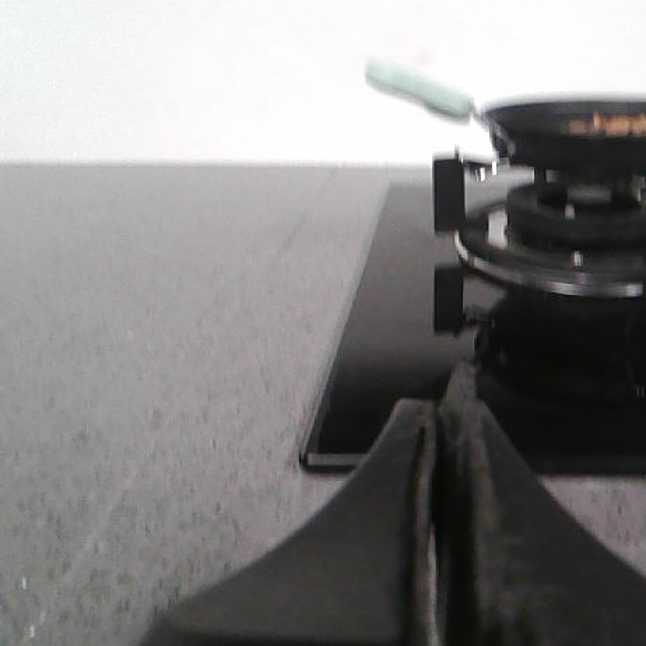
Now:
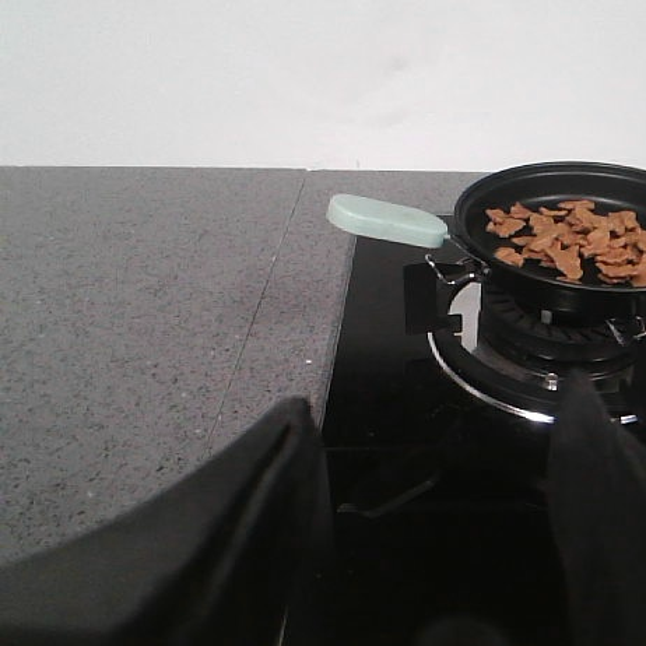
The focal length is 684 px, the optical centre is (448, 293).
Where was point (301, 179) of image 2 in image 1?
[331, 166]
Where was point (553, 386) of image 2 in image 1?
[578, 260]
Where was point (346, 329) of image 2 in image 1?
[377, 243]
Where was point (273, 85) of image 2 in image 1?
[309, 80]
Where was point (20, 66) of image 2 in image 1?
[81, 61]
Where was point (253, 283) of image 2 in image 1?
[288, 220]
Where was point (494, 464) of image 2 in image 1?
[524, 314]
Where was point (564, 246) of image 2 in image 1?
hidden
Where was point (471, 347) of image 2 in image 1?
[498, 244]
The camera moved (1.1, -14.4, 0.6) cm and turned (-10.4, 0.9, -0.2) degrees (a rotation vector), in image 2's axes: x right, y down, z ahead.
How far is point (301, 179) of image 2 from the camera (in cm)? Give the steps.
In image 1: (331, 166)
Lens distortion: small
Without the rotation = (331, 166) rotated by (10.4, -0.9, 0.2) degrees = (314, 31)
Shift in y = 31 − 179 = -148 px
Pixels from centre = 31 − 293 = -262 px
Depth = (focal length × move down − pixels from centre × move ahead) / shift = (684 × (-14.4) − (-262) × 0.6) / (-148) = (-9849.6 − (-157.2)) / (-148) = -9692.4 / (-148) = 65.5 cm
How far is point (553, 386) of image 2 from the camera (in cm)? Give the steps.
In image 1: (578, 260)
Lens distortion: small
Without the rotation = (578, 260) rotated by (10.4, -0.9, 0.2) degrees = (570, 134)
Shift in y = 134 − 386 = -252 px
Pixels from centre = 134 − 293 = -159 px
Depth = (focal length × move down − pixels from centre × move ahead) / shift = (684 × (-14.4) − (-159) × 0.6) / (-252) = (-9849.6 − (-95.4)) / (-252) = -9754.2 / (-252) = 38.7 cm
